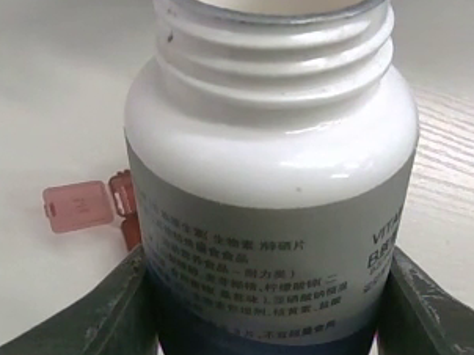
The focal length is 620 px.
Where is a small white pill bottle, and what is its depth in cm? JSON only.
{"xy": [272, 110], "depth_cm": 9.0}
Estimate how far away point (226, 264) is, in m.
0.102
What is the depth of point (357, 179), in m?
0.095
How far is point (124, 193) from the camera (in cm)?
38.2
